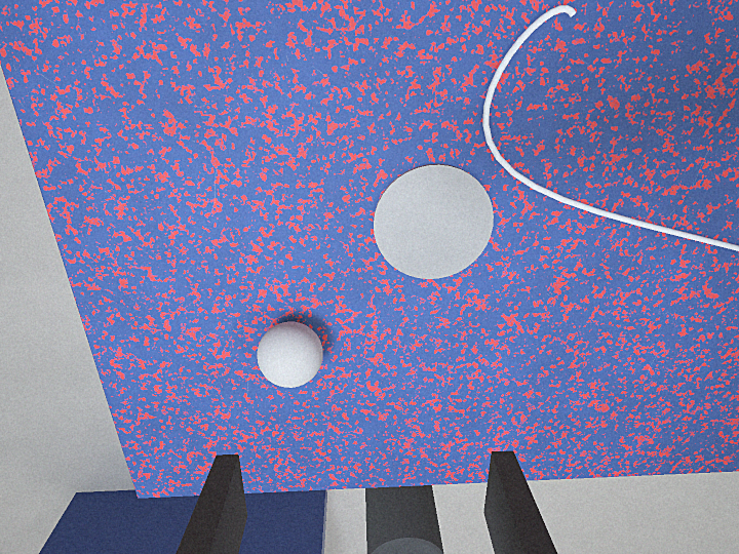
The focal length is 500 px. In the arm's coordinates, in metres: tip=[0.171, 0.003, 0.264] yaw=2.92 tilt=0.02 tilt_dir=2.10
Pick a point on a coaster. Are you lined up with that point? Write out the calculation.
Coaster: pixel (433, 221)
Going straight down, the gripper lands at: (357, 183)
Offset right in the image ≈ 0.062 m
Offset up in the image ≈ -0.031 m
Image right, in the arm's axes = (cos(yaw), sin(yaw)) = (cos(2.92), sin(2.92)) = (-0.976, 0.220)
Image up, in the arm's axes = (-sin(yaw), cos(yaw)) = (-0.220, -0.976)
Move = offset right · image right + offset up · image up = 0.062 · (-0.976, 0.220) + (-0.031) · (-0.220, -0.976) = (-0.054, 0.044) m
New position = tip + move = (0.171, 0.003) + (-0.054, 0.044) = (0.117, 0.047) m
Distance to move = √((-0.054)² + 0.044²) = 0.070 m
Lined up (within 0.02 m)? 0.070 ≥ 0.02, so no
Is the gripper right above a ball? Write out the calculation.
Ball: pixel (289, 354)
Going straight down, the gripper lands at: (357, 183)
Offset right in the image ≈ -0.058 m
Offset up in the image ≈ -0.127 m
Image right, in the arm's axes = (cos(yaw), sin(yaw)) = (cos(2.92), sin(2.92)) = (-0.976, 0.220)
Image up, in the arm's axes = (-sin(yaw), cos(yaw)) = (-0.220, -0.976)
Move = offset right · image right + offset up · image up = -0.058 · (-0.976, 0.220) + (-0.127) · (-0.220, -0.976) = (0.085, 0.111) m
New position = tip + move = (0.171, 0.003) + (0.085, 0.111) = (0.256, 0.114) m
Distance to move = √(0.085² + 0.111²) = 0.140 m
Lined up (within 0.02 m)? 0.140 ≥ 0.02, so no
